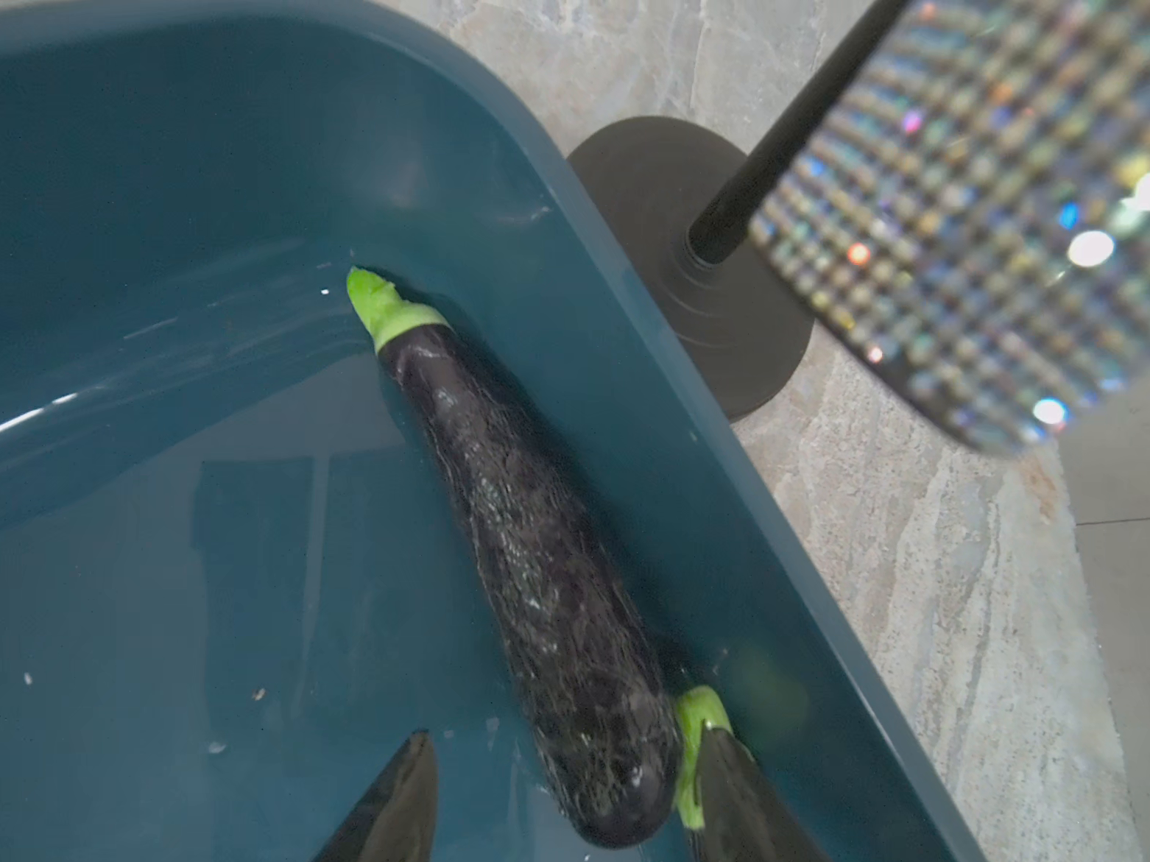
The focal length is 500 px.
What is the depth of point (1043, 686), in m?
0.222
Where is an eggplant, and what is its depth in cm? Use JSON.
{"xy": [590, 685], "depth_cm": 11.2}
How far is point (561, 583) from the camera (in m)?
0.122
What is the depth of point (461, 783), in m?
0.143
